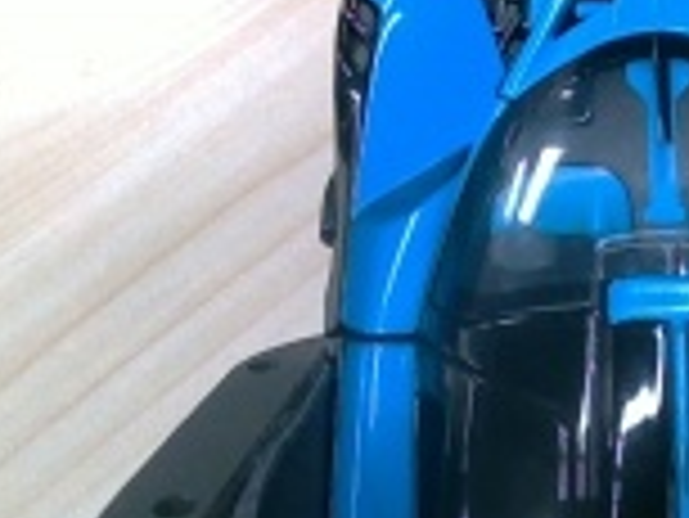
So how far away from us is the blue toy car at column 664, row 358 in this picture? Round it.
It's about 8 centimeters away.

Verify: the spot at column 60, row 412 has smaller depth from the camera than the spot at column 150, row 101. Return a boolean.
True

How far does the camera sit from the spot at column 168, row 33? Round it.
25 centimeters, roughly.

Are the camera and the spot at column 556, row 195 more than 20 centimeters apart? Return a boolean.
False

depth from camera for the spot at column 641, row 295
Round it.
About 8 centimeters from the camera.

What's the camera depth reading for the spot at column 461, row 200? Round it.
9 centimeters from the camera.

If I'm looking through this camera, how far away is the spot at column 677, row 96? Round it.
Roughly 8 centimeters from the viewpoint.

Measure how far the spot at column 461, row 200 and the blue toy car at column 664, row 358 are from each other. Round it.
Best guess: 2 centimeters.

